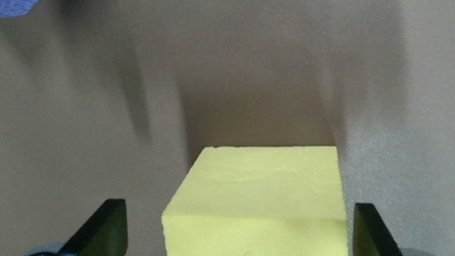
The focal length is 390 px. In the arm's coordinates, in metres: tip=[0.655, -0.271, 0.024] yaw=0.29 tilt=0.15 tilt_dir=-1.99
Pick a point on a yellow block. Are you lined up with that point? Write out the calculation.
Yellow block: pixel (254, 221)
Where the gripper would land: (240, 222)
Offset right in the image: about 0.010 m
Offset up in the image: about 0.021 m
Image right, in the arm's axes = (cos(yaw), sin(yaw)) = (cos(0.29), sin(0.29)) = (0.958, 0.286)
Image up, in the arm's axes = (-sin(yaw), cos(yaw)) = (-0.286, 0.958)
Move = offset right * image right + offset up * image up = 0.010 * (0.958, 0.286) + 0.021 * (-0.286, 0.958) = (0.004, 0.023) m
Target = tip + move = (0.655, -0.271) + (0.004, 0.023) = (0.659, -0.248) m
Distance to move = sqrt(0.004^2 + 0.023^2) = 0.023 m
Lined up (within 0.02 m)? 0.023 >= 0.02, so no
